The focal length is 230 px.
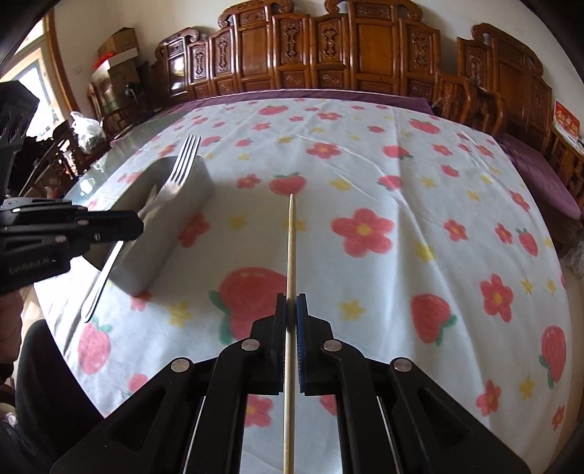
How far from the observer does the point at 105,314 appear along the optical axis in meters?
0.204

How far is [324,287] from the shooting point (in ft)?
0.662

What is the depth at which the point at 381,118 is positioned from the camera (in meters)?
0.425

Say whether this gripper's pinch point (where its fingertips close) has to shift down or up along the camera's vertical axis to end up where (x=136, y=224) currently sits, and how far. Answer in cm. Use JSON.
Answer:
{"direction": "up", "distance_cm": 5.2}

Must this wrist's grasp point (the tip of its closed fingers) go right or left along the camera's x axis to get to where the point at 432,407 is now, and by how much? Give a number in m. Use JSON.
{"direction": "right", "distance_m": 0.044}

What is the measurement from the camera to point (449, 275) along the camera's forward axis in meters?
0.188

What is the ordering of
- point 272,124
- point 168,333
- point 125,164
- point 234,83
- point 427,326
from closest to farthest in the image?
1. point 427,326
2. point 168,333
3. point 272,124
4. point 125,164
5. point 234,83

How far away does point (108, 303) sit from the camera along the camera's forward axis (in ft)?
0.699

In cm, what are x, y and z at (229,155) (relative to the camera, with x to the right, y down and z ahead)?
(-11.3, -16.6, 37.7)

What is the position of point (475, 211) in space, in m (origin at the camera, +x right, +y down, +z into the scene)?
(0.257, -0.048, 0.233)

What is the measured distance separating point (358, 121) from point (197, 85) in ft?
4.733

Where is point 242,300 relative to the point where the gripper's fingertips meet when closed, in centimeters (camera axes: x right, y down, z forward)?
(-4.6, 1.5, 7.4)

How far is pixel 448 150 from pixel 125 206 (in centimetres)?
57.7

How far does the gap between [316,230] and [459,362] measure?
0.657 feet

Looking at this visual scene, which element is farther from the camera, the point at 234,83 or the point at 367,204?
the point at 234,83

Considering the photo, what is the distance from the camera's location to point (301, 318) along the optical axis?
0.319 feet

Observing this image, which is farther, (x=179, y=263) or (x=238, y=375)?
(x=179, y=263)

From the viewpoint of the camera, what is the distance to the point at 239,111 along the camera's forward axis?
54.4 centimetres

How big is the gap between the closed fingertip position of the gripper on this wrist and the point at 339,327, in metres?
0.070

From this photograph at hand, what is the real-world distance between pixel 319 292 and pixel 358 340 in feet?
0.183

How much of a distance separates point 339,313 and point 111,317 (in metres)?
0.264

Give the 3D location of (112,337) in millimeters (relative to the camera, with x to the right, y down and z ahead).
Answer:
(-210, 107, 185)

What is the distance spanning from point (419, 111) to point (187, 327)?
1058 millimetres

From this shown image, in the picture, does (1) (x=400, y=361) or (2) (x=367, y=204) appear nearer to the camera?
(1) (x=400, y=361)

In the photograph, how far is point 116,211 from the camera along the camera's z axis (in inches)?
5.00

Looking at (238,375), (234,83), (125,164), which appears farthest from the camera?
(234,83)

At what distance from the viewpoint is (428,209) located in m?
0.244
